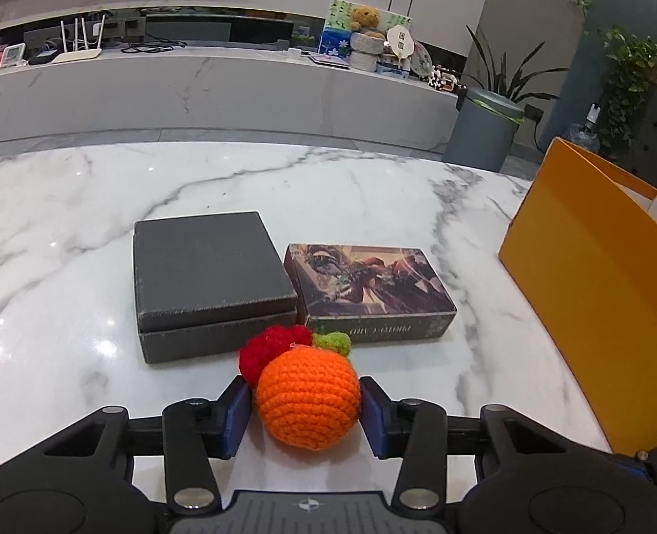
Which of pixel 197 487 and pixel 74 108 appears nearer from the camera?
pixel 197 487

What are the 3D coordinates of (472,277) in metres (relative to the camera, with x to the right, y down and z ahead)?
(0.099, 0.006, 0.253)

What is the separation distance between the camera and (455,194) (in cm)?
35.1

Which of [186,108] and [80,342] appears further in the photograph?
[186,108]

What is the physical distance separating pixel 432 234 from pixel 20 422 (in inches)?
11.01

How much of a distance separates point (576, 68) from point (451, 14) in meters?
0.696

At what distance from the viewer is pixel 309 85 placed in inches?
48.11

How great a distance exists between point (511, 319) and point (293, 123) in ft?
4.039

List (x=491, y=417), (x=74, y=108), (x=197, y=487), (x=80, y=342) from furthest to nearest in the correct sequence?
(x=74, y=108) > (x=80, y=342) > (x=491, y=417) > (x=197, y=487)

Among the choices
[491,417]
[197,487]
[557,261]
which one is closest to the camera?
[197,487]

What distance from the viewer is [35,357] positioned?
0.437ft

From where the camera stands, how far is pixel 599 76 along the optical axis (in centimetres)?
140.0

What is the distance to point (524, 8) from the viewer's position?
123.8cm

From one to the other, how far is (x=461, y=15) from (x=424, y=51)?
10.55 inches

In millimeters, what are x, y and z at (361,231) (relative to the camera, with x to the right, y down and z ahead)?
(22, -24, 262)

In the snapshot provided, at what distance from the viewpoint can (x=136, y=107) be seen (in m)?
1.115

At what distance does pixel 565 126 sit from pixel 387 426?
6.722ft

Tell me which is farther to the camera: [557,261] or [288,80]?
[288,80]

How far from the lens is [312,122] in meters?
1.317

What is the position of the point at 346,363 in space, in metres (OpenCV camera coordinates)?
(0.006, 0.033, 0.129)

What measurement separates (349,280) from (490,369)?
0.092m

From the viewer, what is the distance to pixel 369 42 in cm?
119.9

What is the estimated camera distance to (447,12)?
1.257 meters
